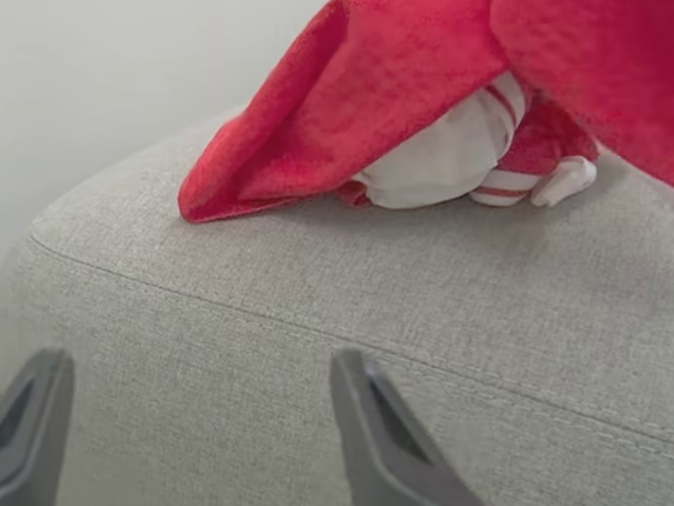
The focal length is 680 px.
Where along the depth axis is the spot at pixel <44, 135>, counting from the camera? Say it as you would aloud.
Seventy centimetres.

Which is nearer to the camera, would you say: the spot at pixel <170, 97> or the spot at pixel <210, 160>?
The spot at pixel <210, 160>.

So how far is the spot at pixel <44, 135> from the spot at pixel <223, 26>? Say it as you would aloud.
Thirty-nine centimetres.

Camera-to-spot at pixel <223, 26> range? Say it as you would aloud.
One hundred centimetres.

